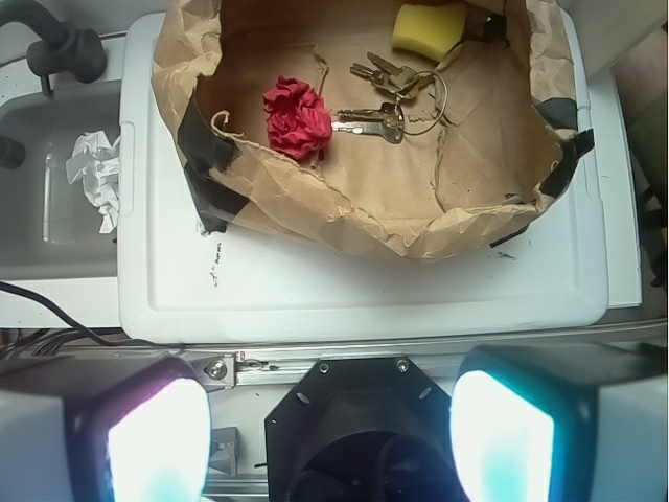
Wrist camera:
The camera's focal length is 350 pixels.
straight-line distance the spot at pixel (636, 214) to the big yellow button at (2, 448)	Not found.
more distant: the spot at pixel (640, 71) or the paper bowl at (346, 214)	The spot at pixel (640, 71).
the spot at pixel (612, 170) to the spot at pixel (120, 272) straight line	45 centimeters.
range the spot at pixel (387, 292) to the spot at pixel (338, 88)	18 centimeters.
Distance (the spot at pixel (346, 321), the silver keys at (392, 120))	17 centimeters.
white lid pixel	(367, 282)
